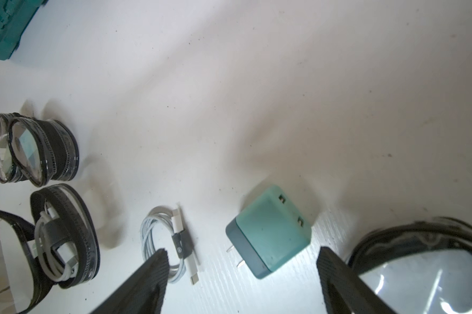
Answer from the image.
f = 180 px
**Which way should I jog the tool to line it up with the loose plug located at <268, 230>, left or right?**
Right.

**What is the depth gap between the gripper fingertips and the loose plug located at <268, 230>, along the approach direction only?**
24 mm.

